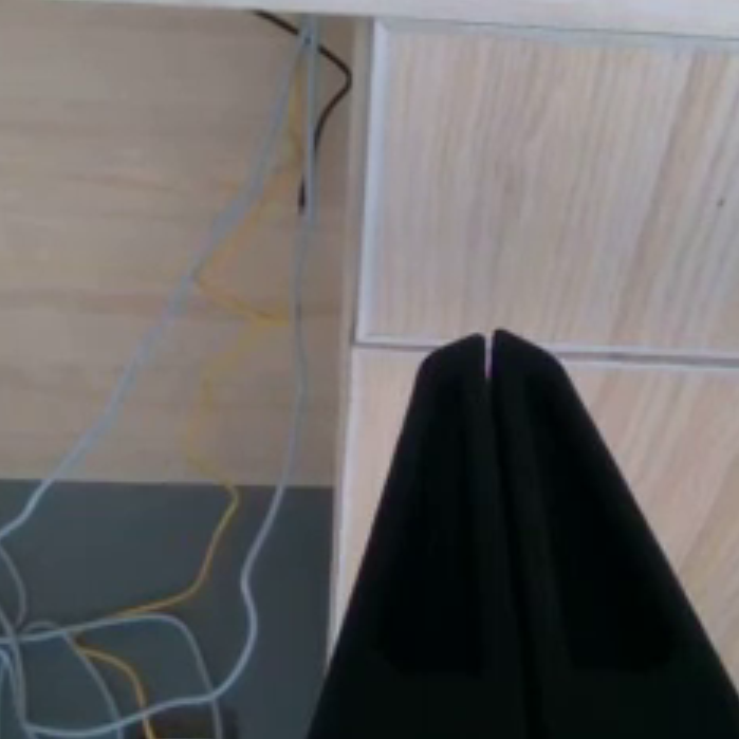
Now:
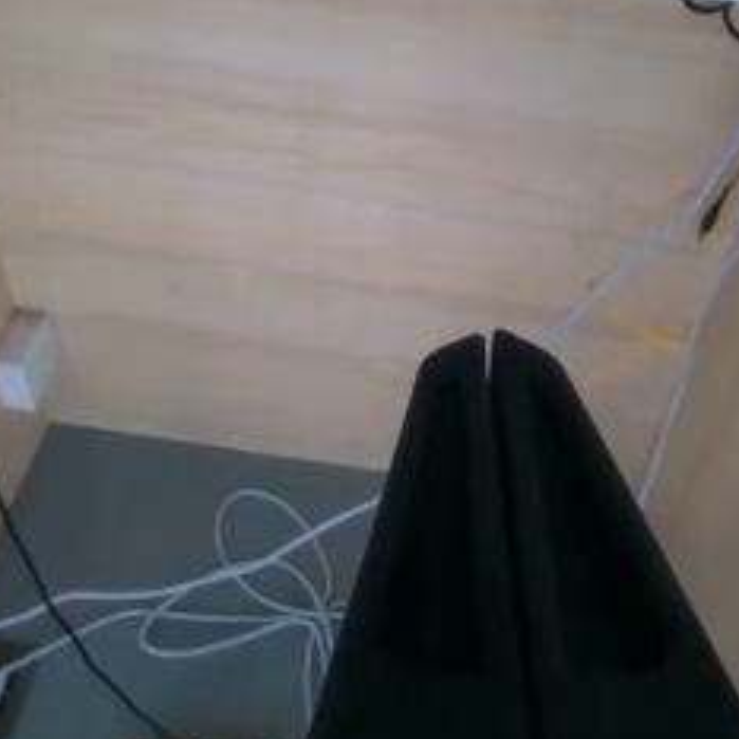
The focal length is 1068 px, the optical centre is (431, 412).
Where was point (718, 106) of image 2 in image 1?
[272, 73]
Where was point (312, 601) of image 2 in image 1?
[2, 627]
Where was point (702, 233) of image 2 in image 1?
[300, 206]
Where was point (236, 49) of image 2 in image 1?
out of view
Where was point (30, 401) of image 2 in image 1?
out of view
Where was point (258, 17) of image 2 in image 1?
out of view
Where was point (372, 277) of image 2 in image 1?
out of view
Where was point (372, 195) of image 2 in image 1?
out of view
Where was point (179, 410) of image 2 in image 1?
out of view
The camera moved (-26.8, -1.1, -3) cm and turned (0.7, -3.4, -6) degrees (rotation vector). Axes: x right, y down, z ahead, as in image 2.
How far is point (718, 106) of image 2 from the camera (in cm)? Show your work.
Same point in image 1: (272, 73)
Lens distortion: small
Corrected for the turn = (272, 73) rotated by (-0.7, 3.4, 6) degrees = (372, 78)
Disparity in x = 372 - 718 = -346 px
Pixels from centre = 372 - 431 = -59 px
Depth = (focal length * move right - pixels from centre * move ahead) / disparity = (1068 * (-26.8) - (-59) * (-3)) / (-346) = (-28622.4 - 177) / (-346) = -28799.4 / (-346) = 83.2 cm
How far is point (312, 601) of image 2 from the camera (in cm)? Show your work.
Same point in image 1: (2, 627)
Lens distortion: small
Corrected for the turn = (2, 627) rotated by (-0.7, 3.4, 6) degrees = (53, 594)
Disparity in x = 53 - 312 = -259 px
Pixels from centre = 53 - 431 = -378 px
Depth = (focal length * move right - pixels from centre * move ahead) / disparity = (1068 * (-26.8) - (-378) * (-3)) / (-259) = (-28622.4 - 1134) / (-259) = -29756.4 / (-259) = 114.9 cm
